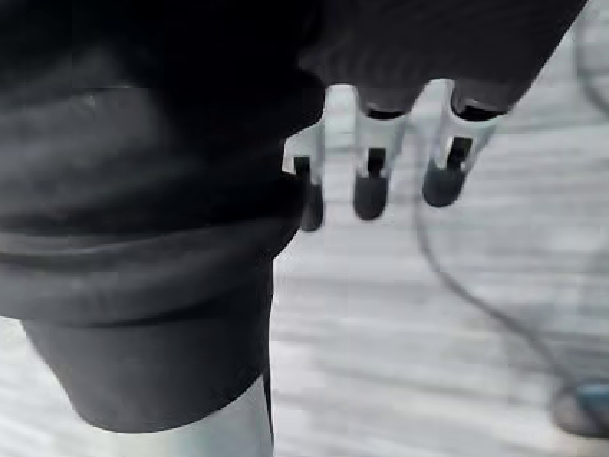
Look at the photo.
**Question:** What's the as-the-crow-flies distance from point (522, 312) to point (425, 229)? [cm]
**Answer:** 17.7 centimetres.

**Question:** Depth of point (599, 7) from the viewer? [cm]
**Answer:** 54.0 centimetres.

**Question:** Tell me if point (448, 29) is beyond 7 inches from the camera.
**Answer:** No.

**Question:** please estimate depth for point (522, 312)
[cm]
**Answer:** 55.9 centimetres.

